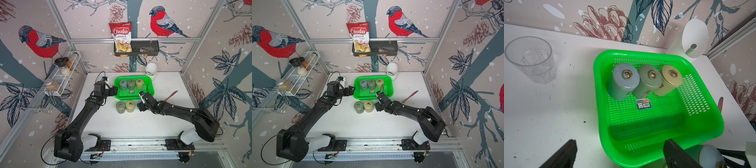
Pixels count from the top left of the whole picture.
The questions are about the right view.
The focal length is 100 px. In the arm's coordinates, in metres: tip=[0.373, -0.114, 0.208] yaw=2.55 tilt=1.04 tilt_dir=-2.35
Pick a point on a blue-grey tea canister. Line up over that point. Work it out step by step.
Blue-grey tea canister: pixel (709, 156)
Spot straight below the gripper: (603, 146)
Error right in the image ~ 0.244 m
Error up in the image ~ -0.018 m
Image right, in the arm's axes = (cos(yaw), sin(yaw)) = (cos(2.55), sin(2.55)) = (-0.830, 0.558)
Image up, in the arm's axes = (-sin(yaw), cos(yaw)) = (-0.558, -0.830)
Move = error right * image right + error up * image up = 0.244 * (-0.830, 0.558) + (-0.018) * (-0.558, -0.830) = (-0.192, 0.151) m
Goal = tip + move = (0.373, -0.114) + (-0.192, 0.151) = (0.181, 0.037) m
Distance to move = sqrt((-0.192)**2 + 0.151**2) = 0.244 m
Lined up before the move (within 0.02 m)? 0.244 >= 0.02, so no
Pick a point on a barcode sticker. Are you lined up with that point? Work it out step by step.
Barcode sticker: pixel (643, 103)
Spot straight below the gripper: (603, 146)
Error right in the image ~ 0.146 m
Error up in the image ~ 0.126 m
Image right, in the arm's axes = (cos(yaw), sin(yaw)) = (cos(2.55), sin(2.55)) = (-0.830, 0.558)
Image up, in the arm's axes = (-sin(yaw), cos(yaw)) = (-0.558, -0.830)
Move = error right * image right + error up * image up = 0.146 * (-0.830, 0.558) + 0.126 * (-0.558, -0.830) = (-0.191, -0.023) m
Goal = tip + move = (0.373, -0.114) + (-0.191, -0.023) = (0.182, -0.137) m
Distance to move = sqrt((-0.191)**2 + (-0.023)**2) = 0.192 m
Lined up (within 0.02 m)? 0.192 >= 0.02, so no
